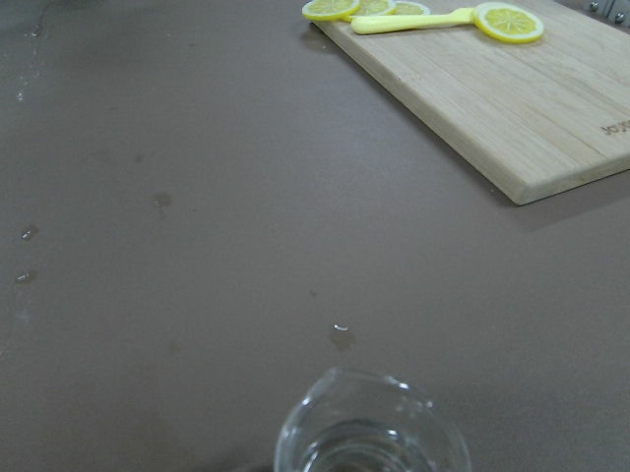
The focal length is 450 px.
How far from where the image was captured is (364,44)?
1.322ft

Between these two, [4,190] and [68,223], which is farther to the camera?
[4,190]

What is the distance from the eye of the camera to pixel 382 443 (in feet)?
0.554

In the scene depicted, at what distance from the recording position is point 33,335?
217mm

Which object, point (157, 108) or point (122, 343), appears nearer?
point (122, 343)

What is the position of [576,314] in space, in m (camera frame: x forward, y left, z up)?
(0.222, -0.127, -0.039)

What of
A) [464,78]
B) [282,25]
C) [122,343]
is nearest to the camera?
[122,343]

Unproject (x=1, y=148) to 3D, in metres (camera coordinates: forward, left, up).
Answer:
(0.328, 0.227, 0.062)

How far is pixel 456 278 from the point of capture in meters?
0.238

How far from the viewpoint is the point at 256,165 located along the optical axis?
30.9 cm

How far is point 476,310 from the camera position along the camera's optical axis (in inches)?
8.85

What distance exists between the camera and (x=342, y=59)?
1.386 feet

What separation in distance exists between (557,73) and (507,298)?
0.230 meters

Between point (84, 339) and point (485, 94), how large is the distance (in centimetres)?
30.8

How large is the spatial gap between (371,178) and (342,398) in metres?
0.155

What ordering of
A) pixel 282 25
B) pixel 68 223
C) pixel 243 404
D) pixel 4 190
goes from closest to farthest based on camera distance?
pixel 243 404
pixel 68 223
pixel 4 190
pixel 282 25

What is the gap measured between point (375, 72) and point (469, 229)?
18.7 cm

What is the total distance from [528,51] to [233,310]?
339 mm

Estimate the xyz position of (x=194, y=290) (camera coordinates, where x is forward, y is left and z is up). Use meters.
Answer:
(0.235, 0.063, -0.029)

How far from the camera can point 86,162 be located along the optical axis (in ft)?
1.031

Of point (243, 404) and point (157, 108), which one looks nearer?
point (243, 404)

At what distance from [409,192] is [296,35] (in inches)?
10.21

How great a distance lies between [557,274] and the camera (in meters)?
0.240
